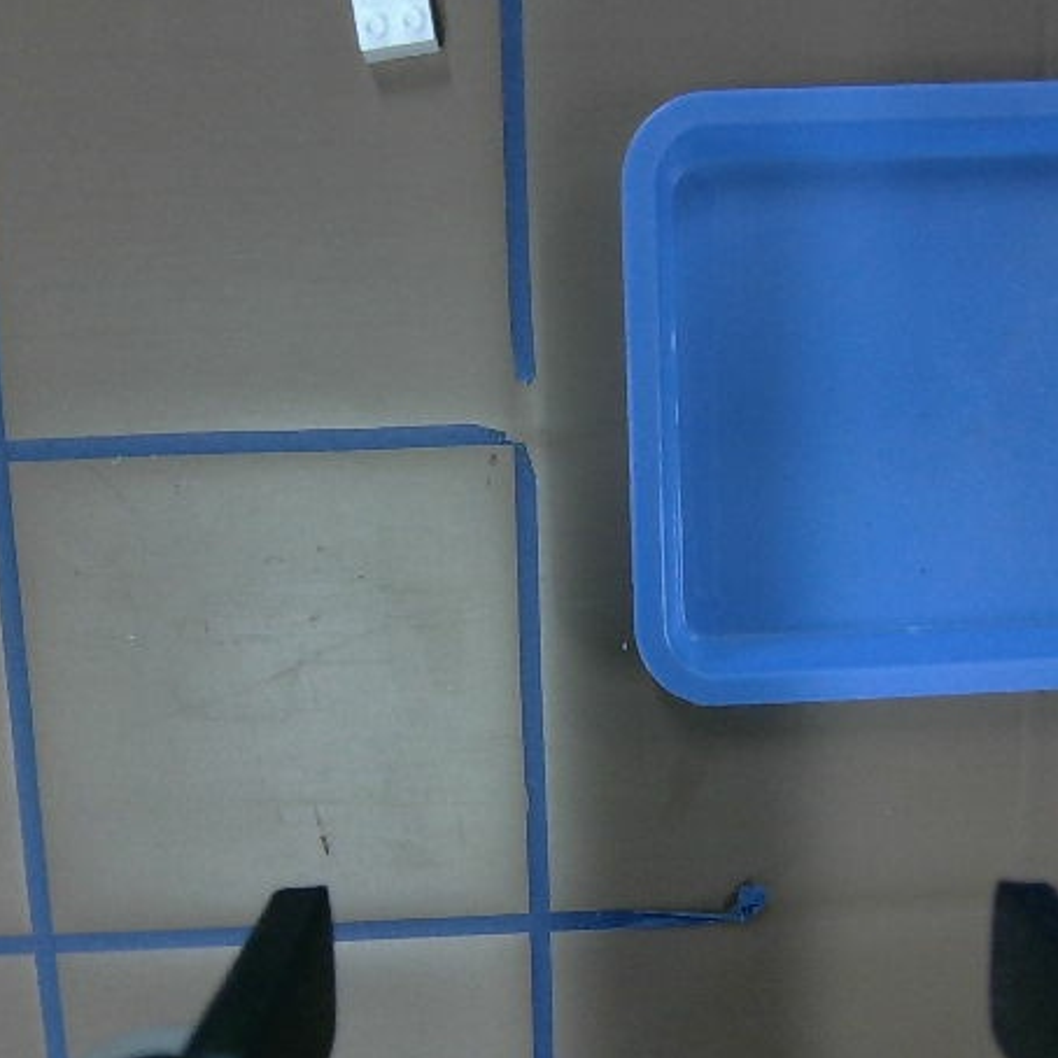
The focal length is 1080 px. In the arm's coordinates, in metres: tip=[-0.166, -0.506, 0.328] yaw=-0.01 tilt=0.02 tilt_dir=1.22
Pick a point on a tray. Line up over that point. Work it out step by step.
Tray: at (979, 341)
Going straight down, the gripper lands at: (611, 564)
Error right in the picture ~ 0.167 m
Error up in the picture ~ 0.100 m
Picture right, in the arm's axes = (cos(yaw), sin(yaw)) = (cos(-0.01), sin(-0.01)) = (1.000, -0.010)
Picture up, in the arm's axes = (-sin(yaw), cos(yaw)) = (0.010, 1.000)
Move = error right * picture right + error up * picture up = 0.167 * (1.000, -0.010) + 0.100 * (0.010, 1.000) = (0.168, 0.098) m
New position = tip + move = (-0.166, -0.506) + (0.168, 0.098) = (0.002, -0.408) m
Length of the move = sqrt(0.168**2 + 0.098**2) = 0.194 m
Lined up before the move (within 0.02 m)? 0.194 >= 0.02, so no
